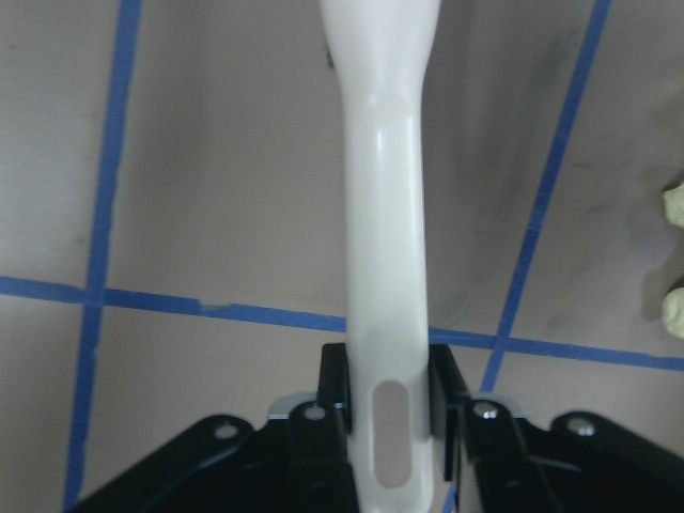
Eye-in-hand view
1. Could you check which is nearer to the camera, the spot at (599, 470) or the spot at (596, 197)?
The spot at (599, 470)
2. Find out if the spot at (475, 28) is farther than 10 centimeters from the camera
Yes
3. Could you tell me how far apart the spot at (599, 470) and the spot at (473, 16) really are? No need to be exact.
24 centimeters
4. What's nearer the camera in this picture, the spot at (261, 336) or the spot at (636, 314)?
The spot at (261, 336)
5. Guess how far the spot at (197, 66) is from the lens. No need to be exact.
25 centimeters
